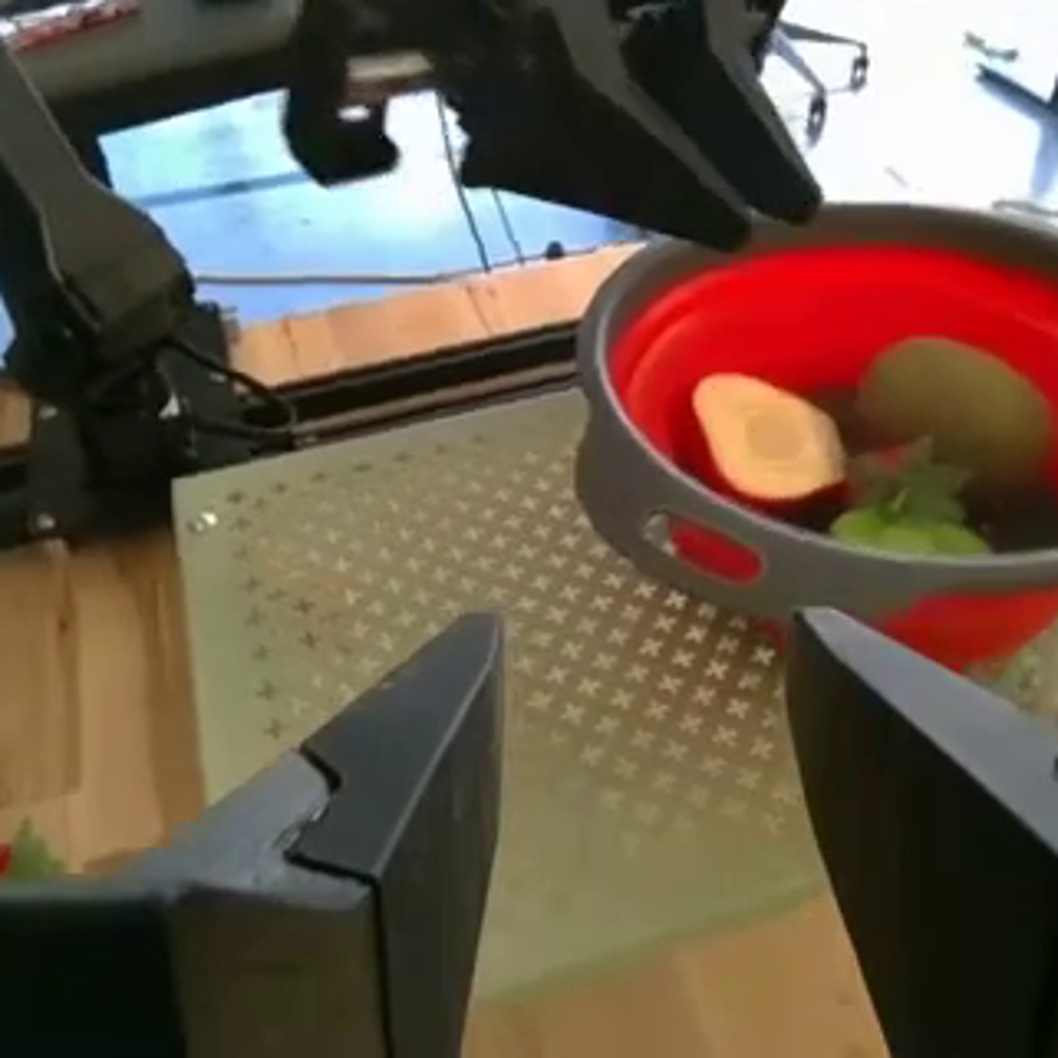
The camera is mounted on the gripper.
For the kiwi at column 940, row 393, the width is 3.8 centimetres.
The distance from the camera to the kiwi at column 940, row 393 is 36.5 centimetres.
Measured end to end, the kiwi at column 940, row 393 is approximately 6.6 centimetres.
